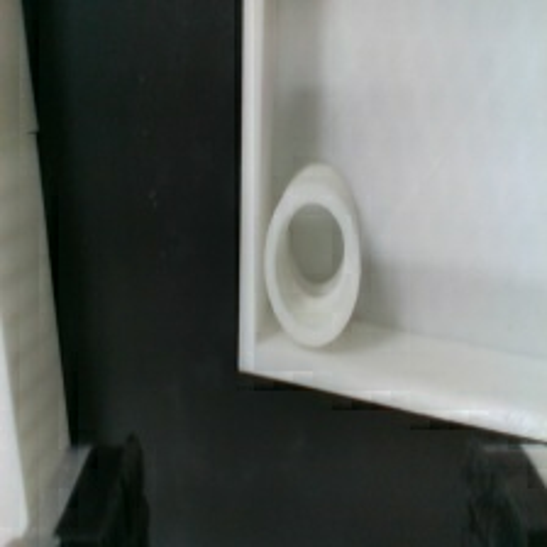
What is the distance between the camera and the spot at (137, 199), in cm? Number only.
16.8

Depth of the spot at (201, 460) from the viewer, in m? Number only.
0.183

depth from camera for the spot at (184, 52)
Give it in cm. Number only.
15.4

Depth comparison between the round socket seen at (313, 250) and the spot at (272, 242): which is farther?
round socket seen at (313, 250)

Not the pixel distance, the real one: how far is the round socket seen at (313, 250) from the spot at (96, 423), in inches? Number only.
4.7

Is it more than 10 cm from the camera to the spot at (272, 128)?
Yes.

